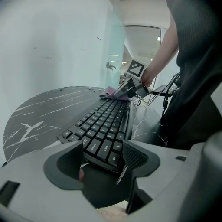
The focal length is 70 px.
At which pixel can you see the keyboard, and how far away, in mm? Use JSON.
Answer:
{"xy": [102, 125], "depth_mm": 154}

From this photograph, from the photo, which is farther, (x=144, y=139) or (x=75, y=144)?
(x=144, y=139)

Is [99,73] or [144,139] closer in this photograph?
[144,139]

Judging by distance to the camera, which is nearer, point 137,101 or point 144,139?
point 144,139

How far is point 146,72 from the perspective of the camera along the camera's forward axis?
0.775ft

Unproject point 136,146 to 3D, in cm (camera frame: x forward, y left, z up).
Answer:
(7.0, -3.0, -4.1)

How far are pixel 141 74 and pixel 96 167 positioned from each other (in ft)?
0.99

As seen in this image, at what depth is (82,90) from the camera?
0.49 meters

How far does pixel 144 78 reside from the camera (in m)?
0.25

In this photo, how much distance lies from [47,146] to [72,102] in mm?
230

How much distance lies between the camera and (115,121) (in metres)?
0.17

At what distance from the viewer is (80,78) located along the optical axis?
66.4cm

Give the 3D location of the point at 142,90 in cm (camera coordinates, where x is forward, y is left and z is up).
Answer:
(27.1, -13.9, 8.8)

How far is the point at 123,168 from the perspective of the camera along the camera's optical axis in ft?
0.28

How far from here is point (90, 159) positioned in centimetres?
8.3

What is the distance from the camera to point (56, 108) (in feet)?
0.70

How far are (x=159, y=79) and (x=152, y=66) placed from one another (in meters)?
1.50

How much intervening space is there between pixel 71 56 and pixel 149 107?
810mm
